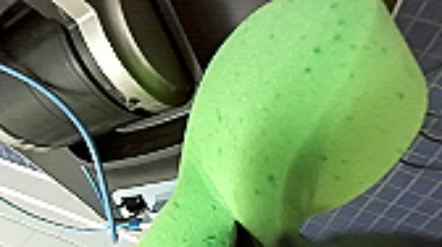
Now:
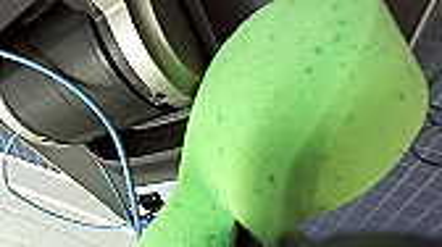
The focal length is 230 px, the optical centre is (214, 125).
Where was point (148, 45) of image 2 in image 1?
[119, 53]
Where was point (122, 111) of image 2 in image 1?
[98, 116]
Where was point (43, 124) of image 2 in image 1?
[20, 127]
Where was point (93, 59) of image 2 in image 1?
[67, 65]
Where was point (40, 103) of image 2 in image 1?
[17, 107]
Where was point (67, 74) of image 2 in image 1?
[42, 79]
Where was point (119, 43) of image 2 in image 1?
[91, 50]
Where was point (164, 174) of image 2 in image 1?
[147, 177]
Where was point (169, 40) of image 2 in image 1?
[140, 47]
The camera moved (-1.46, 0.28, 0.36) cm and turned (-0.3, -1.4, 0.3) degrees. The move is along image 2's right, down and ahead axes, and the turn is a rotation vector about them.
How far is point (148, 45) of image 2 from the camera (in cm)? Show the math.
Same point in image 1: (119, 53)
Lens distortion: small
With the camera's turn undone = (119, 53) rotated by (0.3, 1.4, -0.3) degrees = (125, 53)
Shift in x = 125 − 148 = -23 px
Pixels from centre = 125 − 214 = -89 px
Depth = (focal length × move right − pixels from centre × move ahead) ÷ shift = (230 × (-1.46) − (-89) × 0.36) ÷ (-23) = (-335.8 − (-32.04)) ÷ (-23) = -303.76 ÷ (-23) = 13.2 cm
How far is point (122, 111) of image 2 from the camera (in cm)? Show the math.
Same point in image 1: (98, 116)
Lens distortion: small
With the camera's turn undone = (98, 116) rotated by (0.3, 1.4, -0.3) degrees = (105, 115)
Shift in x = 105 − 122 = -17 px
Pixels from centre = 105 − 214 = -109 px
Depth = (focal length × move right − pixels from centre × move ahead) ÷ shift = (230 × (-1.46) − (-109) × 0.36) ÷ (-17) = (-335.8 − (-39.24)) ÷ (-17) = -296.56 ÷ (-17) = 17.4 cm
